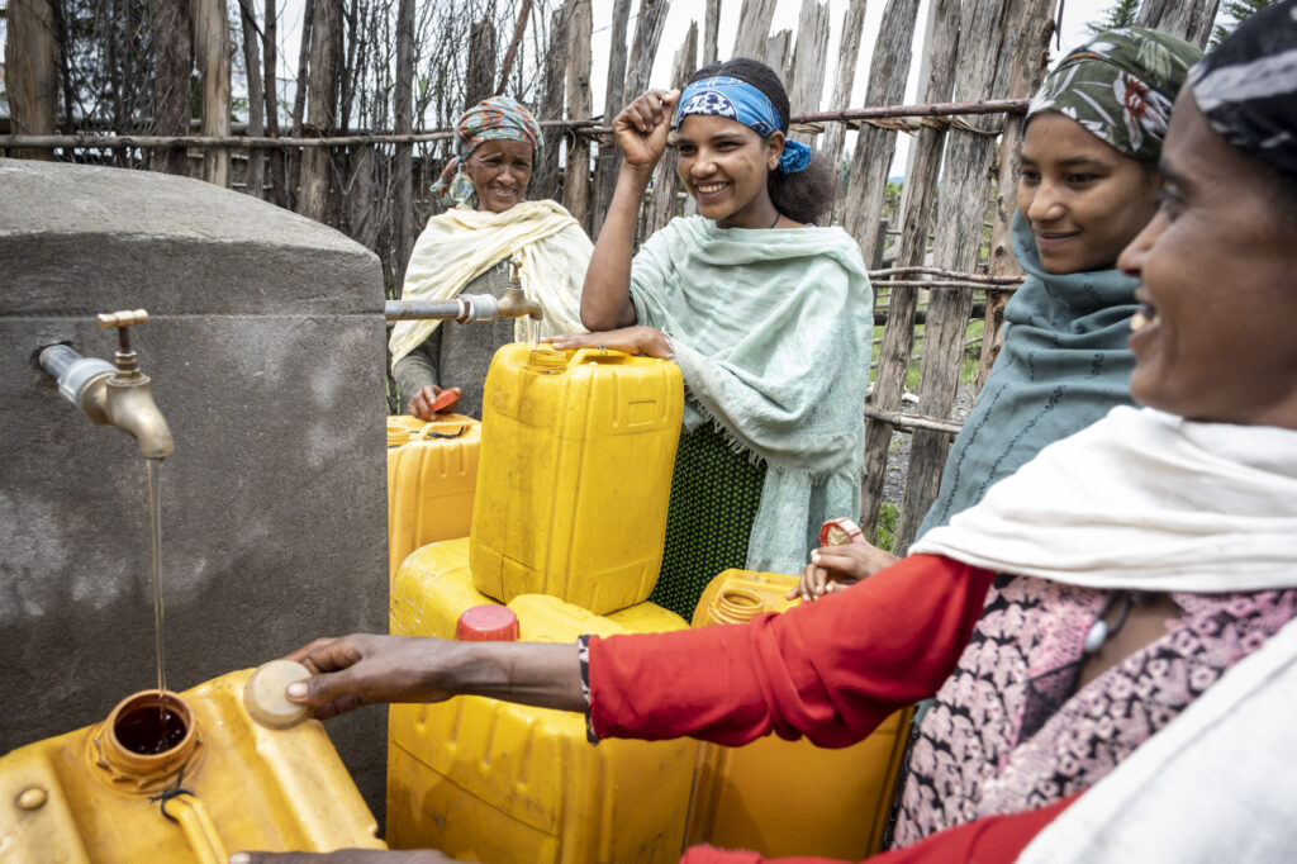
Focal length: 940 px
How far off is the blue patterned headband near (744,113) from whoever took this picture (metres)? 1.53 meters
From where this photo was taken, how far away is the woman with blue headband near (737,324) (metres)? 1.61 meters
